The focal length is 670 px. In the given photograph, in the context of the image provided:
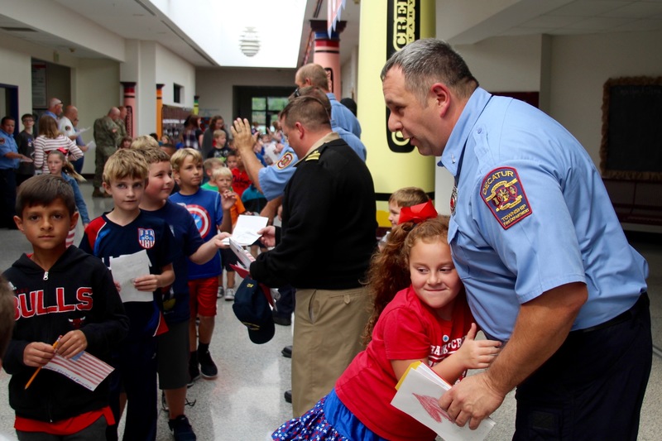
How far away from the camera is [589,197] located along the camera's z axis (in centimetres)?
162

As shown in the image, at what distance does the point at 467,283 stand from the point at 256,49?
979 inches

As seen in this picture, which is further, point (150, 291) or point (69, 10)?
point (69, 10)

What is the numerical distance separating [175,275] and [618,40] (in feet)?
26.3

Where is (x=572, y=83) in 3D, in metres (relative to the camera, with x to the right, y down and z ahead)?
(3.45, -1.97, 9.66)

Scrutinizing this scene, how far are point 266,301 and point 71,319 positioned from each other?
3.26 ft

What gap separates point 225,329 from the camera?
566 centimetres

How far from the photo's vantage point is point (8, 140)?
431 inches

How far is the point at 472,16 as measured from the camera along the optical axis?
285 inches

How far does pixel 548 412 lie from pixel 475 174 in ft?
2.08

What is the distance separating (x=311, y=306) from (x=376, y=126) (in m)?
2.38

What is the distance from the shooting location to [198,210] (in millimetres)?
4328

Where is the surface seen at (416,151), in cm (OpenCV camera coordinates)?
(64, -51, 505)

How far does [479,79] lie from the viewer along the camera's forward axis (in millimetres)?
9391

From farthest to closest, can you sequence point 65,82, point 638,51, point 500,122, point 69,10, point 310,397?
point 65,82 > point 69,10 > point 638,51 > point 310,397 > point 500,122

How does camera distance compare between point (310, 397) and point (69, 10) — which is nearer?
point (310, 397)

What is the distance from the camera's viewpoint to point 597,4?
6789mm

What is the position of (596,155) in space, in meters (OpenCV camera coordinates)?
(3.86, -0.95, 9.81)

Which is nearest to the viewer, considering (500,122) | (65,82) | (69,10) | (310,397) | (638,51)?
(500,122)

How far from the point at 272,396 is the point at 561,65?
7.30 m

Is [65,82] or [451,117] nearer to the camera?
[451,117]

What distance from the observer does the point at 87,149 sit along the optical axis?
11.9 meters

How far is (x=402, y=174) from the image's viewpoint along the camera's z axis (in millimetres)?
5008
